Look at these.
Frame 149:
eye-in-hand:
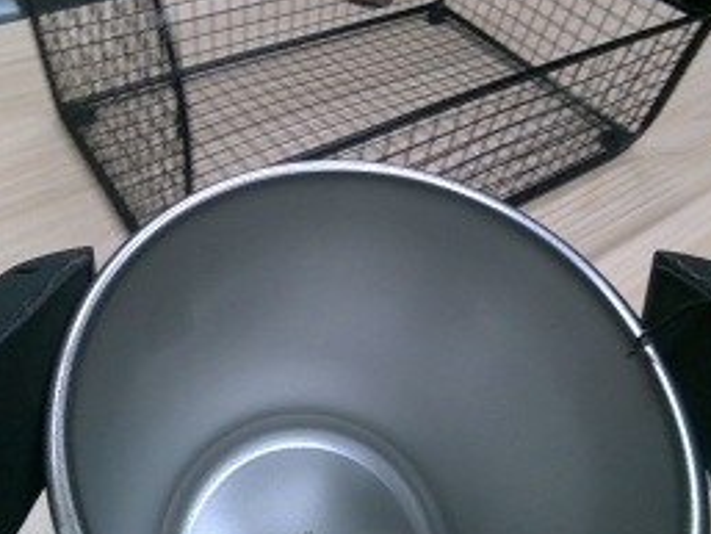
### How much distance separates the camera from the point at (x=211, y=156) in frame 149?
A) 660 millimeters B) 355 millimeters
B

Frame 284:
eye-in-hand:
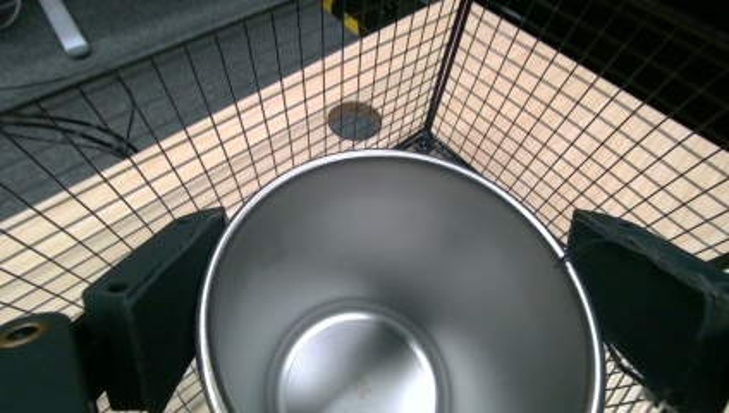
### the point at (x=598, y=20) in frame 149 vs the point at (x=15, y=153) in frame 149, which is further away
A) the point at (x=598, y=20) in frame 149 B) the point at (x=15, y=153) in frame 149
A

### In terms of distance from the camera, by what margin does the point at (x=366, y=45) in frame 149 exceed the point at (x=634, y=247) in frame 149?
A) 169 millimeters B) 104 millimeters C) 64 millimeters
B

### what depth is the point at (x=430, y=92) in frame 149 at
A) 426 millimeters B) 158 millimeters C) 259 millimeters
A

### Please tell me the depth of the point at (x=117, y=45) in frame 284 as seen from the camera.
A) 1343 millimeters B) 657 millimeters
A

